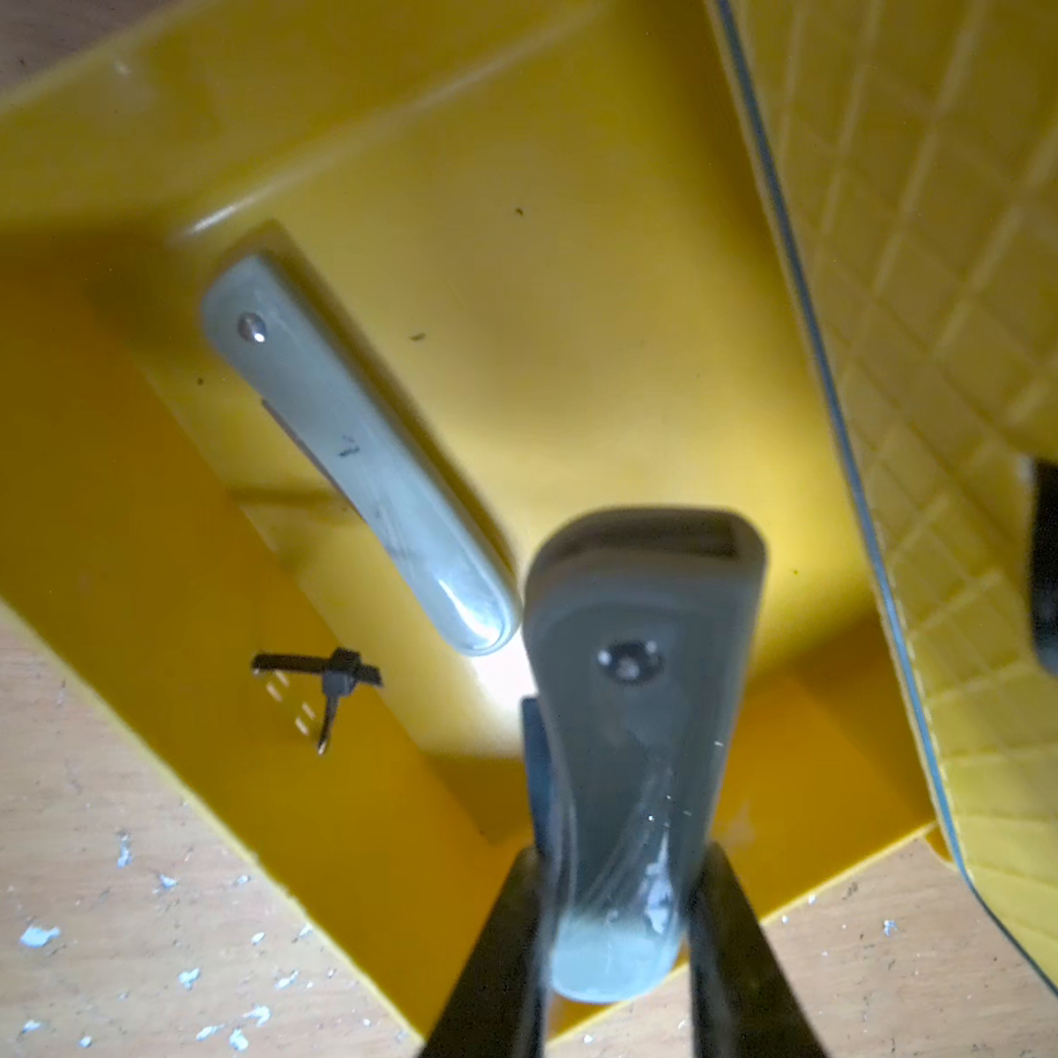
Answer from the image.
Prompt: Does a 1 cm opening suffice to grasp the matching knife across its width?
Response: no

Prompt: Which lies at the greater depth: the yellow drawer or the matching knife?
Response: matching knife

